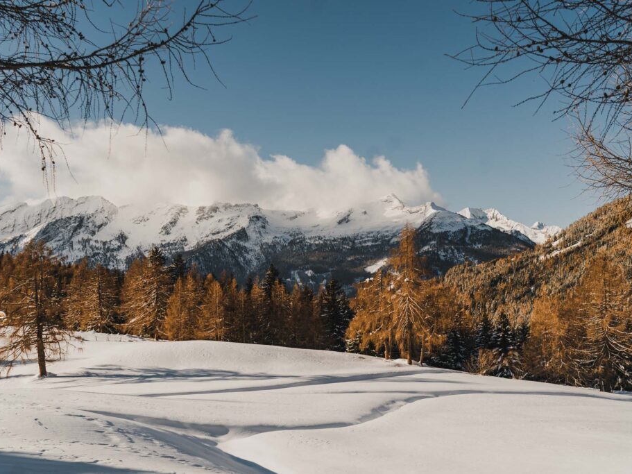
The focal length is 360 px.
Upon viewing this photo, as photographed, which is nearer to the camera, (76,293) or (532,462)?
(532,462)

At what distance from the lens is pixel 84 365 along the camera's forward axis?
21560 mm

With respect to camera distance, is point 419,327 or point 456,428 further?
point 419,327

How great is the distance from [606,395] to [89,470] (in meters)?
20.9

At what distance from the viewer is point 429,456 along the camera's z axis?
8.08 meters

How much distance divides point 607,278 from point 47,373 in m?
34.7

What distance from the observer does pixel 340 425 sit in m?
10.9

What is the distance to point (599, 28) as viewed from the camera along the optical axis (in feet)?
7.16

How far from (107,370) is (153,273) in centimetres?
1642

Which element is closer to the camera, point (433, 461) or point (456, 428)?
point (433, 461)

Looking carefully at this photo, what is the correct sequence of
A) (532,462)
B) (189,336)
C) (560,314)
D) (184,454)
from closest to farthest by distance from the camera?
(184,454), (532,462), (560,314), (189,336)

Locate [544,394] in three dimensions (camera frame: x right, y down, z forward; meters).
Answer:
(9.73, 6.72, 15.75)

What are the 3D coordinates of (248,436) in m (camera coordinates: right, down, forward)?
(-1.83, 5.36, 9.63)

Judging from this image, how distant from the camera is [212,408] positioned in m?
11.5

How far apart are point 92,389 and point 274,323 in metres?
24.1

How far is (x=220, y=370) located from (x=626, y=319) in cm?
2623

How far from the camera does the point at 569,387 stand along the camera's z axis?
62.7 feet

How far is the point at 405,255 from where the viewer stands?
2256 centimetres

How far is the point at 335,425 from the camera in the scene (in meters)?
10.8

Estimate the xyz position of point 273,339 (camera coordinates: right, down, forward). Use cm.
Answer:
(-475, 1142, 3998)

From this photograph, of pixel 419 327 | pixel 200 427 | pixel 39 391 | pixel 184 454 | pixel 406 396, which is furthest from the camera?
pixel 419 327

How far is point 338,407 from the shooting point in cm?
1252

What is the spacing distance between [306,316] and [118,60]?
38.9 meters
